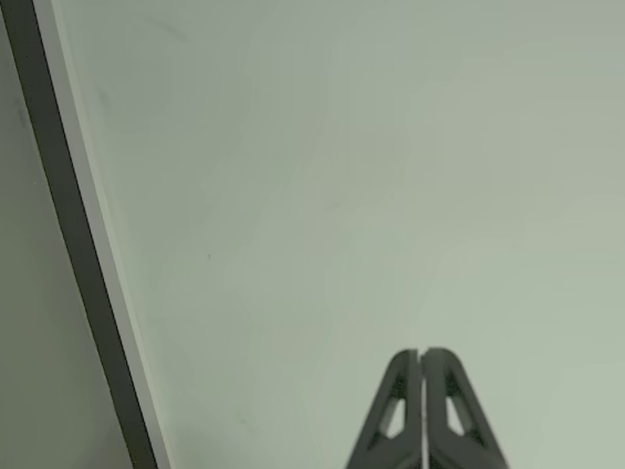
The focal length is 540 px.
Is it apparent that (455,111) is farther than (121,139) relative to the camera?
No

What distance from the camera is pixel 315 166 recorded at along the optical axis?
71.4 cm

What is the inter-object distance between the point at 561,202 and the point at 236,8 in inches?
17.72

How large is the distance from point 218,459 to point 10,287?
0.421 meters

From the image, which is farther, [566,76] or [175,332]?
[175,332]

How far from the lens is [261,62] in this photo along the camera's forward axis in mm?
688

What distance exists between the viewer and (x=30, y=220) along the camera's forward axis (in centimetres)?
75.5

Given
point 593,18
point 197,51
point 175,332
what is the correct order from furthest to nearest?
1. point 175,332
2. point 197,51
3. point 593,18

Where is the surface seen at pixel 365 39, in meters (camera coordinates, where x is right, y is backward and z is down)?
(0.064, -0.655, -0.221)

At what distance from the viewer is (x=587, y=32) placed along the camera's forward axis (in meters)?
0.602

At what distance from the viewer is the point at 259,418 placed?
0.863m

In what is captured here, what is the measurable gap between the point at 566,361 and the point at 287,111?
51.7cm

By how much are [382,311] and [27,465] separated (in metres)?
0.501

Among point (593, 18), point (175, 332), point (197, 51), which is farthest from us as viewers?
point (175, 332)

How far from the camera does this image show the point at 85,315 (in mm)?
850

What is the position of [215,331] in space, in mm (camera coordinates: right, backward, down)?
(-141, -824, 145)

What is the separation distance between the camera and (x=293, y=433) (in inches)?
33.84

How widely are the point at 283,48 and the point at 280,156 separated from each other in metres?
0.125

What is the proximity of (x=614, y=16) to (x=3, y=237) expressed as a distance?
75.3 cm

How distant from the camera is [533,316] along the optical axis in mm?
715

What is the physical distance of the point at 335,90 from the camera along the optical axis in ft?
2.231

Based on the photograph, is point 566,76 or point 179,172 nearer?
point 566,76

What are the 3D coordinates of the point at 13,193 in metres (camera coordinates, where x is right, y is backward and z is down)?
(-0.356, -0.731, -0.046)
